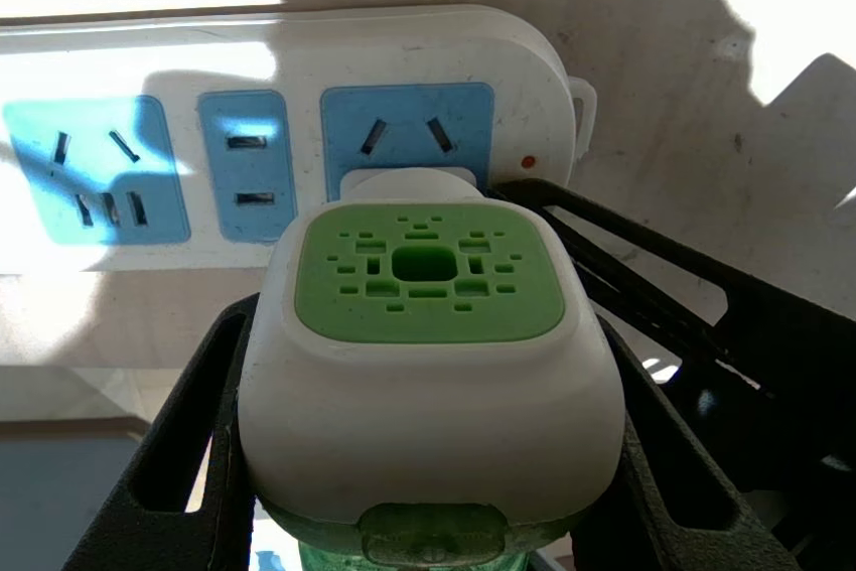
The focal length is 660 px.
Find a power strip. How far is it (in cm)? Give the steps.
Position in the image: (99, 146)
Endpoints: (172, 20), (182, 268)
Apparent size = √((182 - 172)² + (268 - 20)²) = 248 px
Physical size ≈ 5.9 cm
Depth = focal length · physical size / apparent size = 660 · 5.9 / 248 = 15.7 cm
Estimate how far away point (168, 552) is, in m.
0.074
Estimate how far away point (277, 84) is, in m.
0.143
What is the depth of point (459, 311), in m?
0.082
